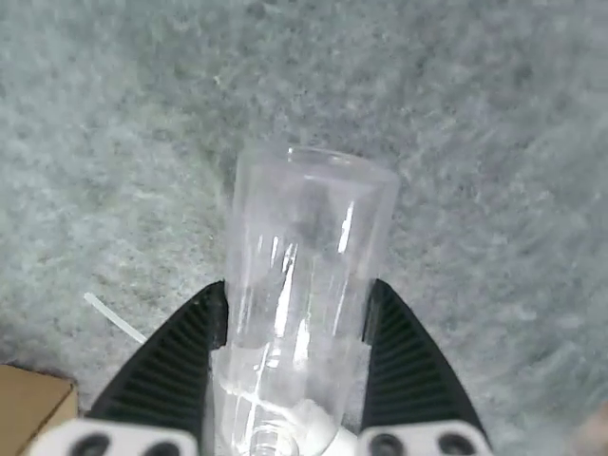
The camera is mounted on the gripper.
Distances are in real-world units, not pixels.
straight-line distance the spot at (312,134) to the spot at (126,343)	0.132 meters
depth separation the spot at (308,62) to the spot at (16,338)	0.064 meters
the spot at (126,343)/the spot at (312,134) farther from lens	the spot at (126,343)
the spot at (499,361) distance from lens	0.179 meters
depth reading for the spot at (540,373)	0.179 meters
depth to the spot at (52,117)	0.164 meters
